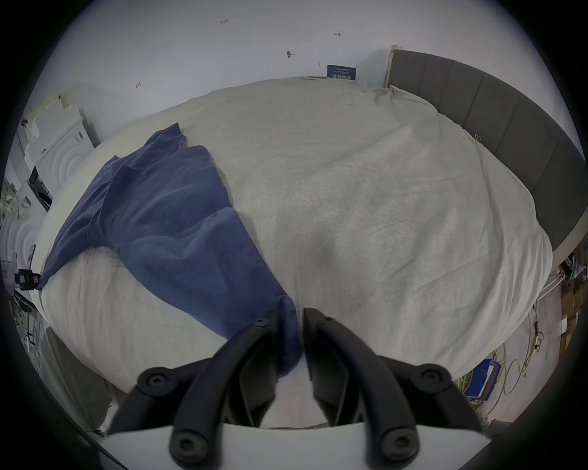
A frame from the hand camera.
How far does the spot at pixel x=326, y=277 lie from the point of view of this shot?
roughly 13.5 centimeters
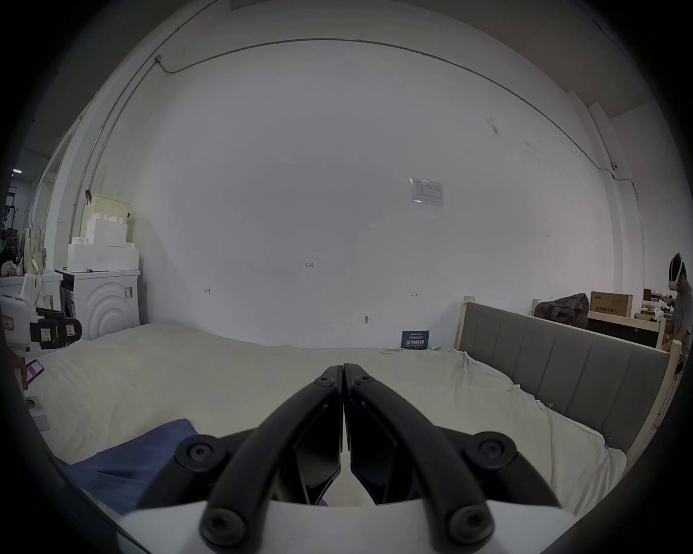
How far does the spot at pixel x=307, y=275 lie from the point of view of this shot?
roughly 111.2 centimeters
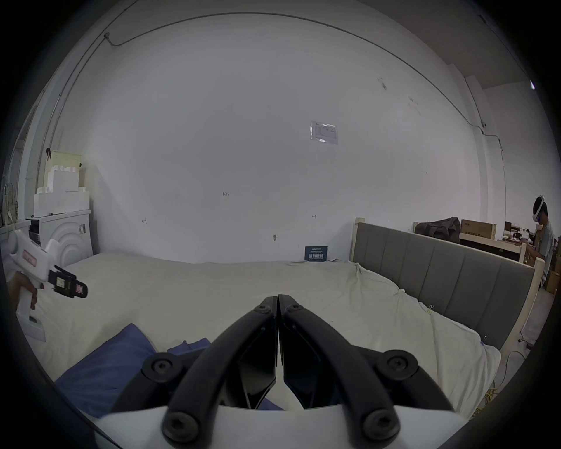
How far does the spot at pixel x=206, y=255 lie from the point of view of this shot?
roughly 106.1 centimeters
